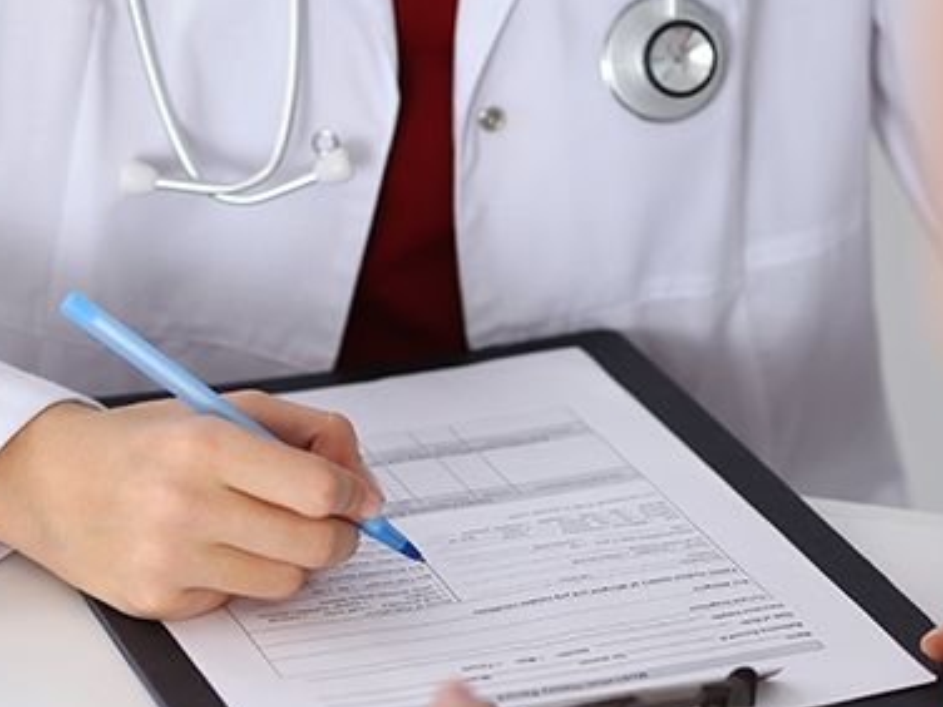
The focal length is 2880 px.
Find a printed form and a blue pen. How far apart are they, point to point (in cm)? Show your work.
Printed form: at (532, 575), depth ≈ 92.3 cm
Blue pen: at (194, 392), depth ≈ 91.7 cm
Difference in the image plane ≈ 12.3 cm
Depth difference = 92.3 - 91.7 = 0.6 cm
Distance = sqrt(difference in the image plane^2 + depth difference^2) = sqrt(12.3^2 + 0.6^2) = 12.3 cm
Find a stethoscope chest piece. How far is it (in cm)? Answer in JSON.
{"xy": [665, 56], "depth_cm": 113.4}
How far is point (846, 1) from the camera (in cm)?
117.9
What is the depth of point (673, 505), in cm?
97.0
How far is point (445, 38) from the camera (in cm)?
111.7
